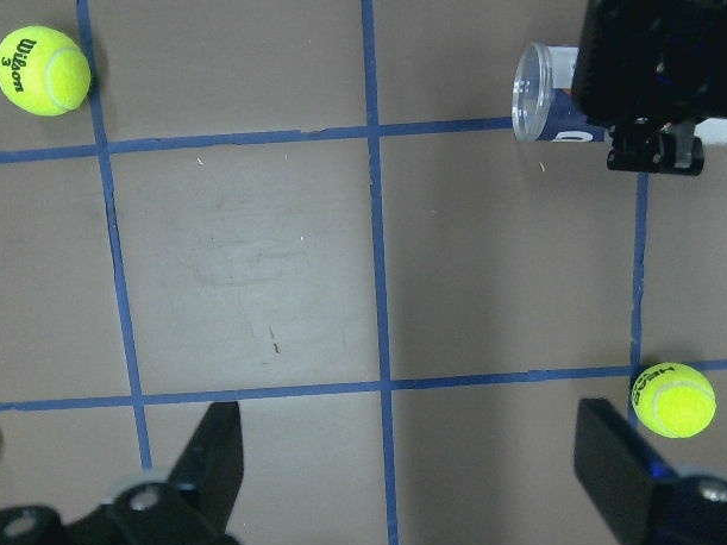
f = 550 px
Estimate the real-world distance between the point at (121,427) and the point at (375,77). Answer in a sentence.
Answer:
The distance from the point at (121,427) to the point at (375,77) is 402 millimetres.
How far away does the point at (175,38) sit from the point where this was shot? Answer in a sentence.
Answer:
The depth at the point at (175,38) is 476 millimetres.
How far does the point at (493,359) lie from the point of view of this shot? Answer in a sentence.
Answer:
The point at (493,359) has a depth from the camera of 519 millimetres.
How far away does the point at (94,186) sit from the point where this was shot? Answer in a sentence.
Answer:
The point at (94,186) sits 493 millimetres from the camera.
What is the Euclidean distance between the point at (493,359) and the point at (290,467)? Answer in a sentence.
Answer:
The direct distance between the point at (493,359) and the point at (290,467) works out to 220 millimetres.
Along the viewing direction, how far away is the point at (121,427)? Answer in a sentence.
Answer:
The camera is separated from the point at (121,427) by 525 millimetres.
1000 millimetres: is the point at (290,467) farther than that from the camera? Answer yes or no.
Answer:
No.
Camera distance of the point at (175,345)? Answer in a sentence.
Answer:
The photo places the point at (175,345) at a depth of 515 millimetres.
